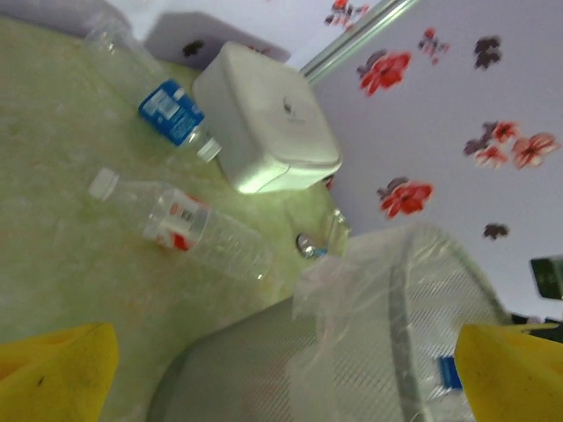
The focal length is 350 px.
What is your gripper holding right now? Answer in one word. Nothing
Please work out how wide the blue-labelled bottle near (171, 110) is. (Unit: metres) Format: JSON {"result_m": 0.06}
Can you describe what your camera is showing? Two clear plastic bottles lie on a greenish floor near a white box and a mesh bin with a plastic liner, beside a pale wall with a floral pattern.
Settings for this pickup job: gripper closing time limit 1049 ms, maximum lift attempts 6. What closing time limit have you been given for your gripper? The gripper closing time limit is 1049 ms.
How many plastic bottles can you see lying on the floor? Two bottles
